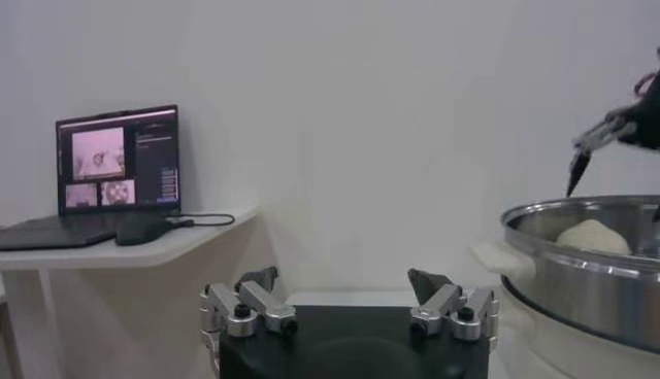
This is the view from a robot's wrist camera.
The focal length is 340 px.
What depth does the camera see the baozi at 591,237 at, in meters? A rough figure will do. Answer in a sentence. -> The baozi at 591,237 appears at a camera distance of 0.43 meters.
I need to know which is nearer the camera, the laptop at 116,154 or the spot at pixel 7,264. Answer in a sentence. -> In the comparison between the laptop at 116,154 and the spot at pixel 7,264, the closer to the camera is the spot at pixel 7,264.
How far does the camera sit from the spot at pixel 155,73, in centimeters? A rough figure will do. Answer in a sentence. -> The z-distance from the camera to the spot at pixel 155,73 is 86 centimeters.
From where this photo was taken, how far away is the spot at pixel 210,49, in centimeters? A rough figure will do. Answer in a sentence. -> The distance between the lens and the spot at pixel 210,49 is 82 centimeters.
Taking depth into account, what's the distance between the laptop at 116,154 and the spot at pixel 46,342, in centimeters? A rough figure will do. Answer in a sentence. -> The distance from the laptop at 116,154 to the spot at pixel 46,342 is 62 centimeters.
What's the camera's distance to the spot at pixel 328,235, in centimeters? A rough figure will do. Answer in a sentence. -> Looking through the camera, the spot at pixel 328,235 is about 78 centimeters away.
